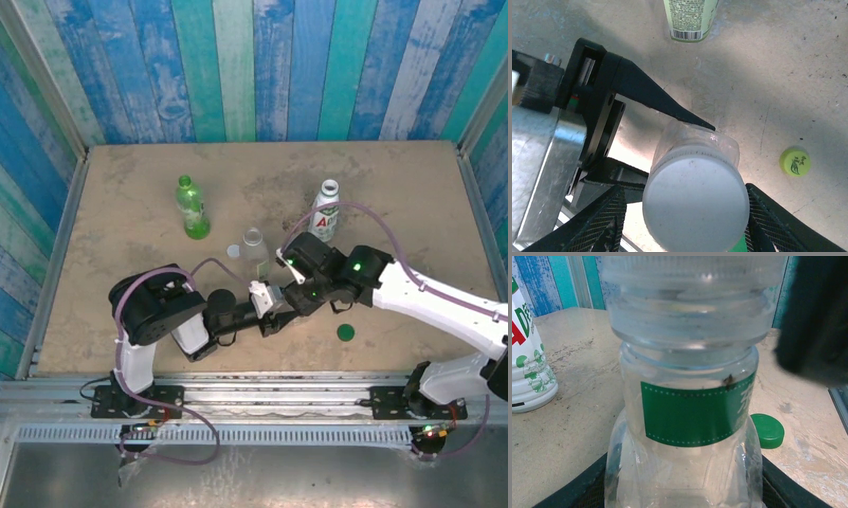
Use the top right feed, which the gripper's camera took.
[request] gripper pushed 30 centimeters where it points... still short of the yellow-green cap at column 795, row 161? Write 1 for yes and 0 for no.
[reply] 0
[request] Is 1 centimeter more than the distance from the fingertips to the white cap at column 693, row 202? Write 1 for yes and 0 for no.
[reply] 0
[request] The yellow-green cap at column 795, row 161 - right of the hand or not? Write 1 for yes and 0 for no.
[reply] 1
